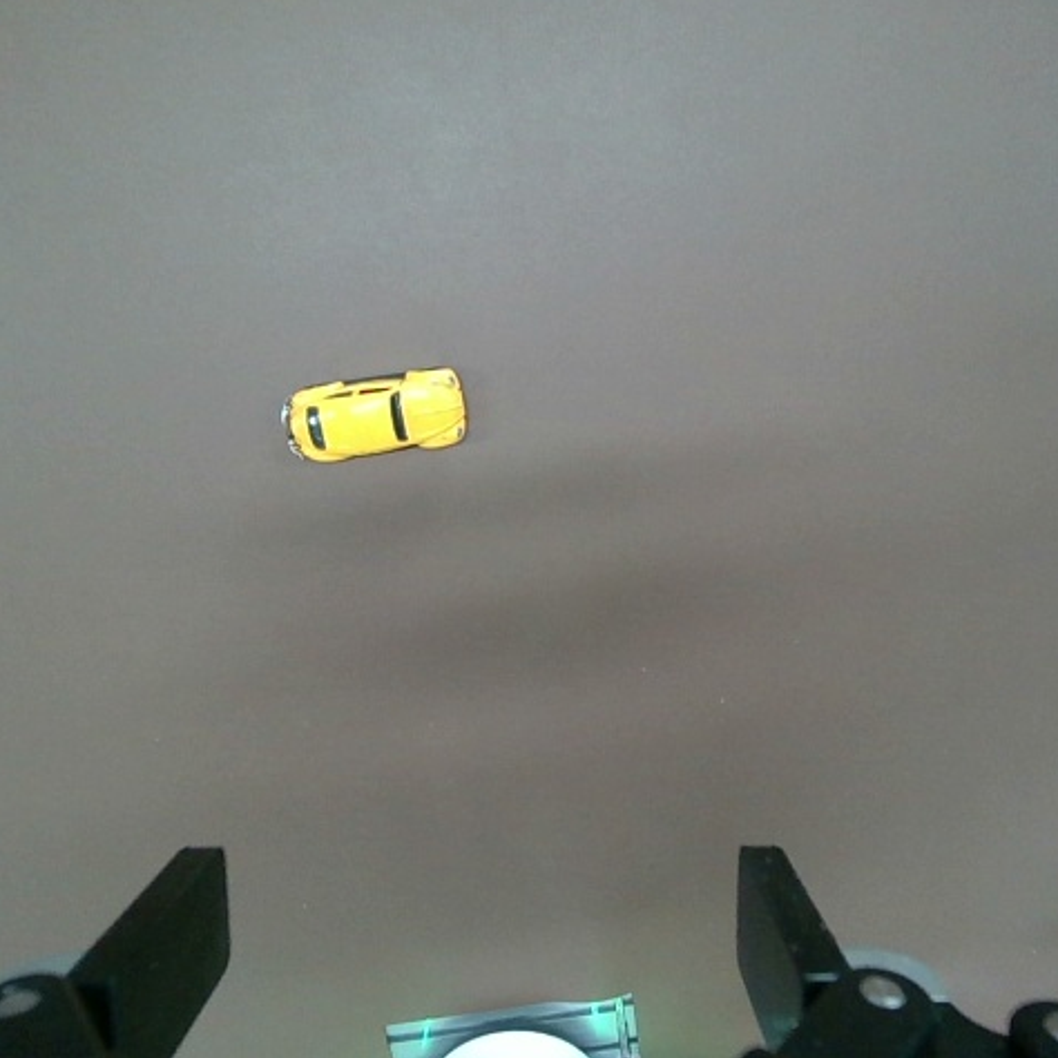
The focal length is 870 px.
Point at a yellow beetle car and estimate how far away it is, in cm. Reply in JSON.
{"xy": [373, 416], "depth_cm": 50.9}
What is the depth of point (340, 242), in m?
0.511
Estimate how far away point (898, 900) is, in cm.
65.8
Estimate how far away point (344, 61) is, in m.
0.483
